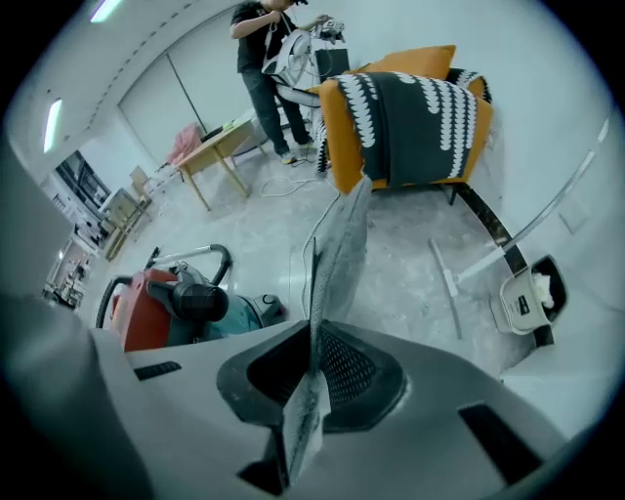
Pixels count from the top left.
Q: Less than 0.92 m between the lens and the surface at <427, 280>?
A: yes
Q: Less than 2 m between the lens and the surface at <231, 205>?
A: yes
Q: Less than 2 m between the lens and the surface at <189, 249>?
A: yes
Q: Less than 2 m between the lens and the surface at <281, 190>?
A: yes
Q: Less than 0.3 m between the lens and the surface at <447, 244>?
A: no
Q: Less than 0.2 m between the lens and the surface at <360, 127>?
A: no
